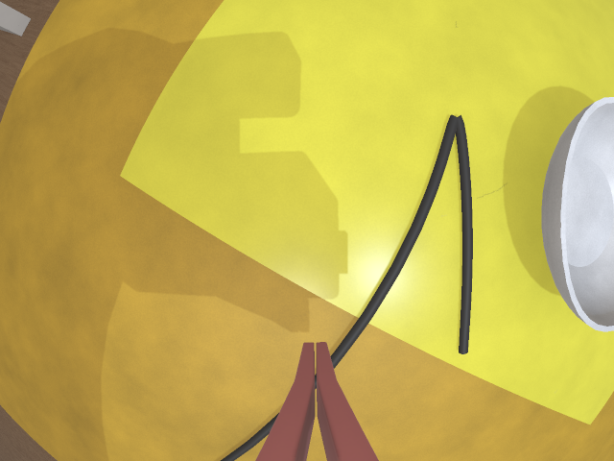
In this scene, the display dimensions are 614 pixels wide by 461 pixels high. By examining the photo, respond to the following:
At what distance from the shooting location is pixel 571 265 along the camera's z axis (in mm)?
132

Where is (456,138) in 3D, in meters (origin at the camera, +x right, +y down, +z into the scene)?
(0.073, -0.045, 0.134)

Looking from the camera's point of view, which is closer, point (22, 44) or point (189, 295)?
point (189, 295)

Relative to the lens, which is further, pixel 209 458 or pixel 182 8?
pixel 209 458

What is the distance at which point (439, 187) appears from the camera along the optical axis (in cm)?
13.7

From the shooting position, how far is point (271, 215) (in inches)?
5.57

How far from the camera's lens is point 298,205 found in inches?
5.53

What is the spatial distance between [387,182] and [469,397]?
0.136 meters

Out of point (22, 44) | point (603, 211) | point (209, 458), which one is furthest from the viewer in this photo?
point (22, 44)

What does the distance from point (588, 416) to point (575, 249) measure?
16.5 cm

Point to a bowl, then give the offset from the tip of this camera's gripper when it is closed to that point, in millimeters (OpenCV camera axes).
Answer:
[583, 215], offset (159, -60, 14)

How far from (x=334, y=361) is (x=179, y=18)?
0.202 metres

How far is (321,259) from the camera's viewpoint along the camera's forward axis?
14.2cm

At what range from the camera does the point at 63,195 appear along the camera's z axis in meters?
0.147

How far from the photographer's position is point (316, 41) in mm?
133

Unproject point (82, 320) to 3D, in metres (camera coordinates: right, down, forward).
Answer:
(-0.144, 0.057, 0.154)

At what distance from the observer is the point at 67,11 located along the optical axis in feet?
0.445
